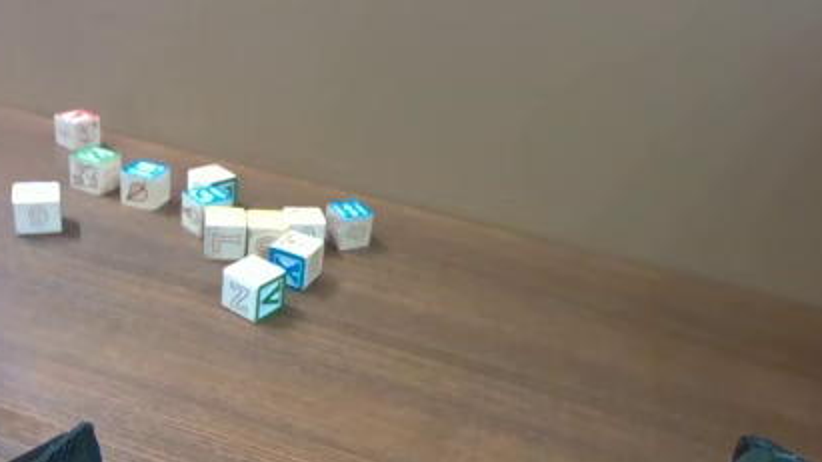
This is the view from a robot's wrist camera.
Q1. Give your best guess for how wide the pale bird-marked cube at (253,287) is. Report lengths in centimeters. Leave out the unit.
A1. 4.0

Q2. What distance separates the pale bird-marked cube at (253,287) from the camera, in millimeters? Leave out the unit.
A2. 419

